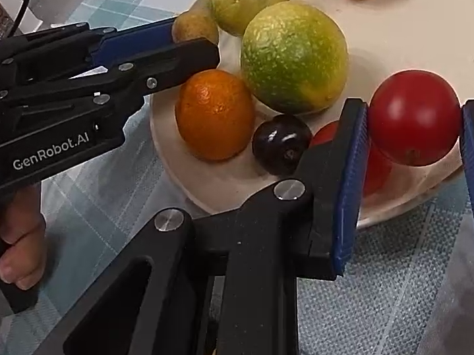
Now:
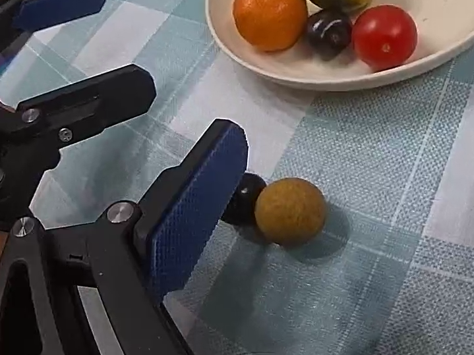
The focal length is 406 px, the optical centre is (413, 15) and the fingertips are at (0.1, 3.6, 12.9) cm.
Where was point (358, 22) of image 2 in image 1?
[318, 136]
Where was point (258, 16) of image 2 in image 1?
[197, 128]
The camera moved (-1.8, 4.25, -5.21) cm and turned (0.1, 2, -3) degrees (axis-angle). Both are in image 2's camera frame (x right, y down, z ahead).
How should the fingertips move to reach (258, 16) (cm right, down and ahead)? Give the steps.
In image 1: (197, 128)
Lens distortion: too large to triangulate
Depth ≈ 19.5 cm
Right of the camera ≈ -7.9 cm
Down from the camera ≈ 0.1 cm
Offset = (right, down, depth) - fingertips = (-7.9, 0.1, 19.5) - (0.1, 3.6, 12.9) = (-8.0, -3.5, 6.6) cm
If I closed now, would that point be between the fingertips? no
